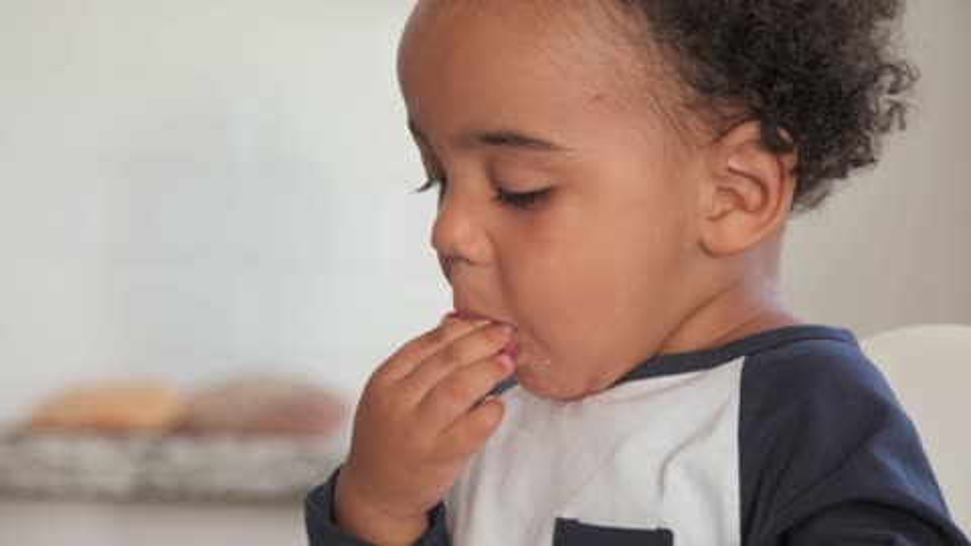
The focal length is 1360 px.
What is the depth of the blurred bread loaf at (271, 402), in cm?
254.9
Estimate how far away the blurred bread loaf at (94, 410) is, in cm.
251.8
